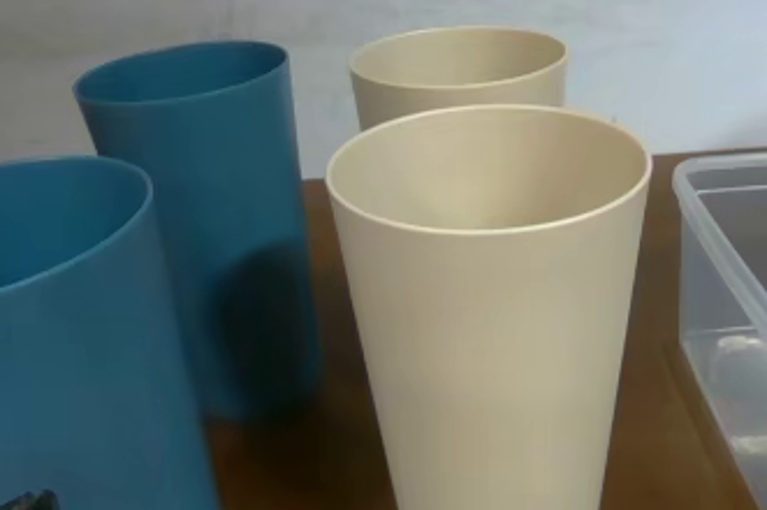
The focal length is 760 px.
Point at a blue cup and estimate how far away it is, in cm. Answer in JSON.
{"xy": [188, 107], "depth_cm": 28.2}
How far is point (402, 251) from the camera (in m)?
0.184
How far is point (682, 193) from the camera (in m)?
0.343
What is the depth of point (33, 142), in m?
0.610
